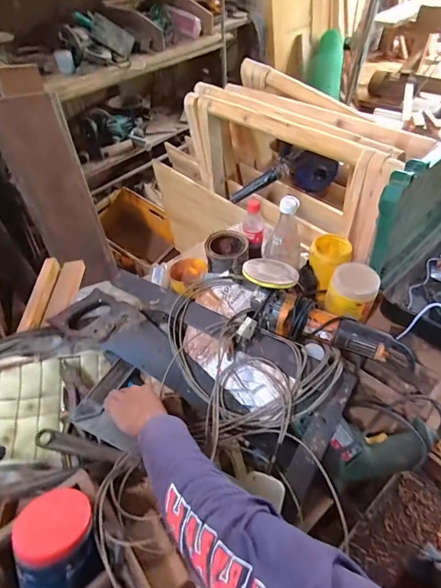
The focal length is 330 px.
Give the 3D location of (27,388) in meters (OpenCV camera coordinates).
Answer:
(-0.379, 0.184, 0.657)

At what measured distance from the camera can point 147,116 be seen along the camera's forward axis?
2125 millimetres

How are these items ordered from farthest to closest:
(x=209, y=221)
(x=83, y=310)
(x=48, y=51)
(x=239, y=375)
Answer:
(x=48, y=51) > (x=209, y=221) > (x=83, y=310) > (x=239, y=375)

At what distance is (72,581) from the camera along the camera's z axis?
0.424 m

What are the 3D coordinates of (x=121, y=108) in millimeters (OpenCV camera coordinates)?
(-622, -1171, 2072)

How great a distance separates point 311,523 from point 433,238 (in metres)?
0.677

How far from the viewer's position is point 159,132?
1.902 m

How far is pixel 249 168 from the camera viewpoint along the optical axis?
1262 mm

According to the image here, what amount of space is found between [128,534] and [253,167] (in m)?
1.160

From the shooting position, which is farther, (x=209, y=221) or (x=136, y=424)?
(x=209, y=221)

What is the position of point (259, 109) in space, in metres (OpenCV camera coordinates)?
(0.102, -0.490, 0.875)

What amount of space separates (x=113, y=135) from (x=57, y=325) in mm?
1403

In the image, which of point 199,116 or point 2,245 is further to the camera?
point 2,245

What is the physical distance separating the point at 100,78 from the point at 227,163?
696 mm

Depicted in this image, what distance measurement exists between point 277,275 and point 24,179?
1.107 metres

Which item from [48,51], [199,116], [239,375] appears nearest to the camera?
[239,375]

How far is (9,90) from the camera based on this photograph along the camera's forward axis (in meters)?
1.121

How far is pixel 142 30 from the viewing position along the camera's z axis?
157.4 centimetres

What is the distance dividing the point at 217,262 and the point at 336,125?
455mm

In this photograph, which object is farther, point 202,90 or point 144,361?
point 202,90

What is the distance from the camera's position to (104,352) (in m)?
0.746

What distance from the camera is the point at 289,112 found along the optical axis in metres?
0.851

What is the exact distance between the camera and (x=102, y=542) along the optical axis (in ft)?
1.422
